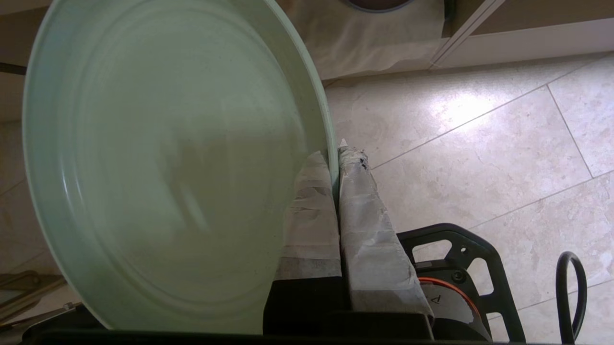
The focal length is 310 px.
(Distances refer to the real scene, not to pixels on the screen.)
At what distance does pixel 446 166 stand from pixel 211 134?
1011 millimetres

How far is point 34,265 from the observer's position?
4.848 ft

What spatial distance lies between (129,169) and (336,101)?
94.7 cm

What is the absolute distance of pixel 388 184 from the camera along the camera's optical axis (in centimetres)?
108.4

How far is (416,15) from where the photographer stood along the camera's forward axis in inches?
22.45

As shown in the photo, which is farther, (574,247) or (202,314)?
(574,247)

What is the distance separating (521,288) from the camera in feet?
3.416

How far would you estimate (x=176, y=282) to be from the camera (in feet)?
0.593

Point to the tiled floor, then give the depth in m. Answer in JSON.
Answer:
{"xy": [479, 144], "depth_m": 1.007}

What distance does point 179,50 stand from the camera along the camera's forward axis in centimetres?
15.6

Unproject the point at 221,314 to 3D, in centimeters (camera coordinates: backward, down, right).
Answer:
(-16.8, 7.7, -4.8)

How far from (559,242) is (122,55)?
1.268 metres

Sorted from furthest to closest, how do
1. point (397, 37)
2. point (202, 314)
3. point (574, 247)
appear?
point (574, 247)
point (397, 37)
point (202, 314)

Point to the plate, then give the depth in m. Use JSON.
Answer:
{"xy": [163, 163], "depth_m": 0.178}

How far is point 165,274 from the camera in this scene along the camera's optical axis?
18.3cm

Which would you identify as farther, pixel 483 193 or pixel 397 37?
pixel 483 193

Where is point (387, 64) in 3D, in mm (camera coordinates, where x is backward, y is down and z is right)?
(-734, -257, 185)

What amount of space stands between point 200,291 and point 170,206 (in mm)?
51

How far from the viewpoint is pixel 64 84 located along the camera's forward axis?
0.167 m
